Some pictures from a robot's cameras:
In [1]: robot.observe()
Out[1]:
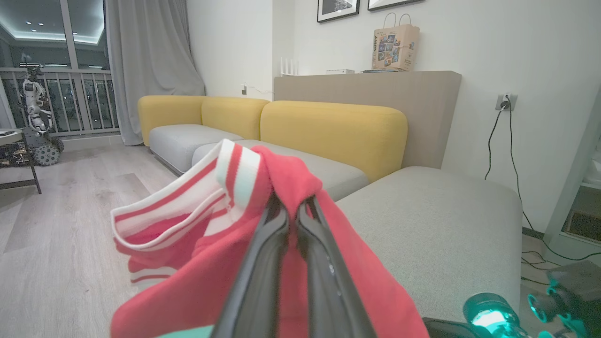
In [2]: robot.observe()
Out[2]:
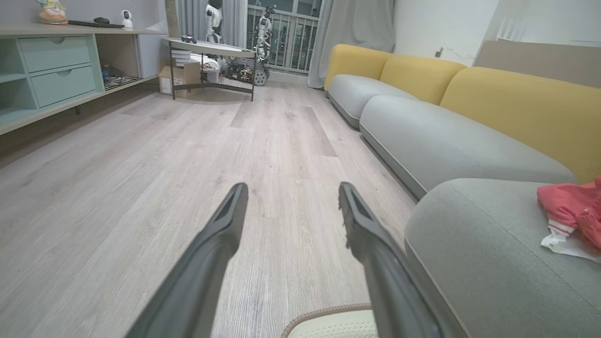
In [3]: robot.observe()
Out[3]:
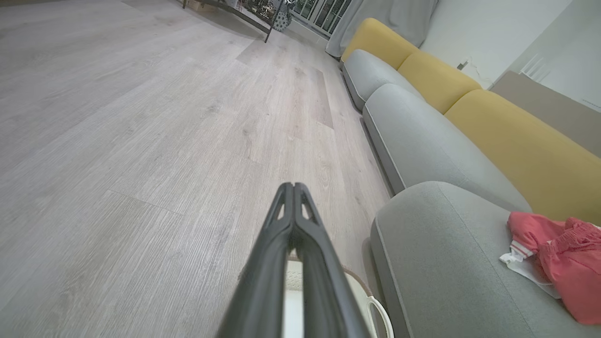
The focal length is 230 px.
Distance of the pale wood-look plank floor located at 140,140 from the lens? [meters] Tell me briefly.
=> About 0.68 metres.
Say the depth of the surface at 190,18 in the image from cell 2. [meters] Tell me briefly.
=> Depth: 2.74 metres.
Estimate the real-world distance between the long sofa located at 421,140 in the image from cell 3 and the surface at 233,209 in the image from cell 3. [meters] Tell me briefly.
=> roughly 0.92 metres
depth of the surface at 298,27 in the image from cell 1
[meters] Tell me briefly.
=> The surface at 298,27 in the image from cell 1 sits about 2.27 metres away.
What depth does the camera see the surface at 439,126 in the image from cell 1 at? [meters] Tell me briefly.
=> Estimated at 1.28 metres.
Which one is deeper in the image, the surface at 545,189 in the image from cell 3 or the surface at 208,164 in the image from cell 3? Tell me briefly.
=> The surface at 545,189 in the image from cell 3 is more distant.
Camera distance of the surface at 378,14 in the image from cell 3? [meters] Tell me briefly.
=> Its depth is about 2.97 metres.
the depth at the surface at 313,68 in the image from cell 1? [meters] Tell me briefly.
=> That's 2.20 metres.
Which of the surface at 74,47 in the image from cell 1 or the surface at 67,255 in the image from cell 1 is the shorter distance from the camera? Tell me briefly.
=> The surface at 67,255 in the image from cell 1 sits closer.
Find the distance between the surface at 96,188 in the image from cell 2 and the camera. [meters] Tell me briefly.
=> I'd estimate 0.86 metres.
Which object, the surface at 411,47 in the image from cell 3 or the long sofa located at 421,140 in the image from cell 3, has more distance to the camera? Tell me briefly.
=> The surface at 411,47 in the image from cell 3.
